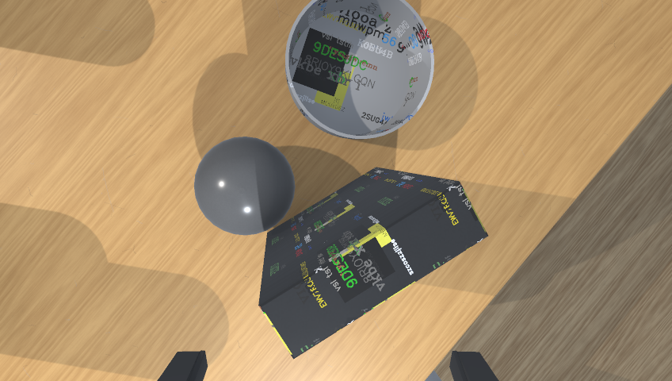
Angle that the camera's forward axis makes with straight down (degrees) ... 10
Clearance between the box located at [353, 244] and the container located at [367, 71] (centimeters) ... 2.0
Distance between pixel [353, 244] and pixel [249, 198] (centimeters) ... 8.2
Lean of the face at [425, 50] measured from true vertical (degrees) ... 1
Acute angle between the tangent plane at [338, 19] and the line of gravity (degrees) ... 90
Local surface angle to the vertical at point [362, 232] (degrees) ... 0
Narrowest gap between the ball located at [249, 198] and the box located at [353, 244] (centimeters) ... 0.6
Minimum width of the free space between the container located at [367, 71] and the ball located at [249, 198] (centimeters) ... 2.5
